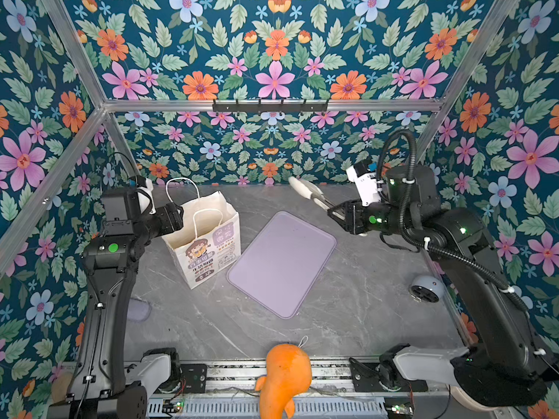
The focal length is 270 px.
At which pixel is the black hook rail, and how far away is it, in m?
(237, 107), 0.936 m
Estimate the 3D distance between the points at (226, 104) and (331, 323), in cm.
81.1
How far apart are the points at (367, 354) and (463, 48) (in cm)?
97.0
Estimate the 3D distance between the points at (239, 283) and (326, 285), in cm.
30.4
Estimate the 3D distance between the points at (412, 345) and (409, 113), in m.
0.785
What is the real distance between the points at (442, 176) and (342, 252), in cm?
45.7
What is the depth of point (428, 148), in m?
1.062
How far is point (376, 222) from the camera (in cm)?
51.7
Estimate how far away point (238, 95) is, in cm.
93.7
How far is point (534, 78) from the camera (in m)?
0.655
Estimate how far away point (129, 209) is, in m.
0.511
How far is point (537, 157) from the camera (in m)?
0.649
